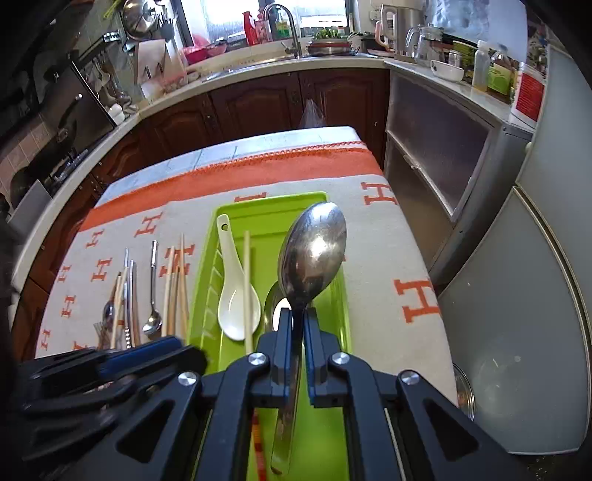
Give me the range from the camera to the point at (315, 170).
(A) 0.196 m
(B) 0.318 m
(B) 0.318 m
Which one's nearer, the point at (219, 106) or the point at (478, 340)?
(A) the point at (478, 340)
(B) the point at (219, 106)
(A) the point at (478, 340)
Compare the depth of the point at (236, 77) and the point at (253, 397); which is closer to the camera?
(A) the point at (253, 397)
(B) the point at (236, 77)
(A) the point at (253, 397)
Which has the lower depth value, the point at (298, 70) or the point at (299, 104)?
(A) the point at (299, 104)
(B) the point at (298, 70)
(B) the point at (298, 70)
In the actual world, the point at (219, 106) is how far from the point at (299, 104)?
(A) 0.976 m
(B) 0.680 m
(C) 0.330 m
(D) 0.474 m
(C) 0.330 m
